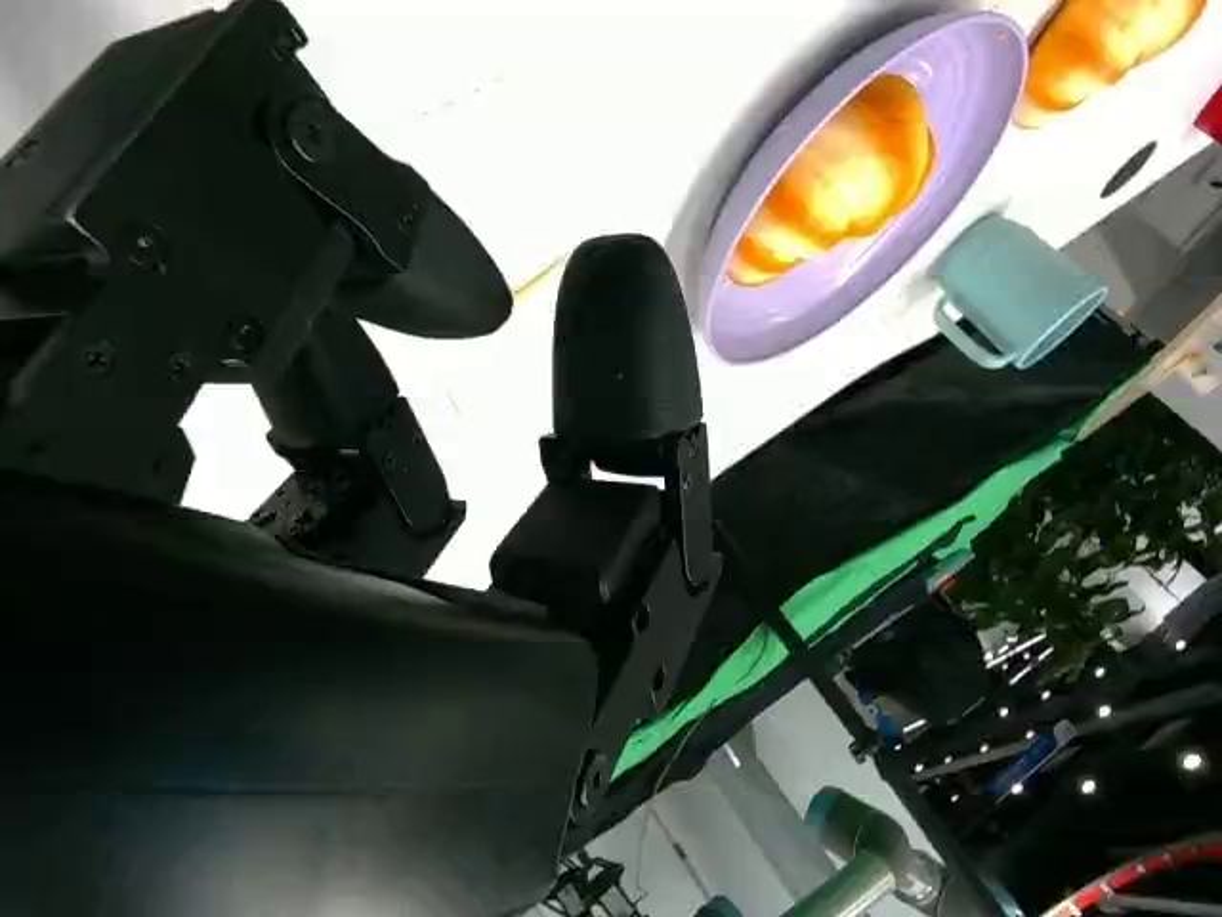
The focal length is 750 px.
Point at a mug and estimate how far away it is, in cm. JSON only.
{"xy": [1012, 287], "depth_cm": 52.0}
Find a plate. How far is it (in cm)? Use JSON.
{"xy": [764, 316], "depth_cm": 41.9}
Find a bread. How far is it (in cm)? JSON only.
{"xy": [1108, 46], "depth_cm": 36.6}
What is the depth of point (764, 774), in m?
1.596
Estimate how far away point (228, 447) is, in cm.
26.7
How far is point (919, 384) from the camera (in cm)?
108.5
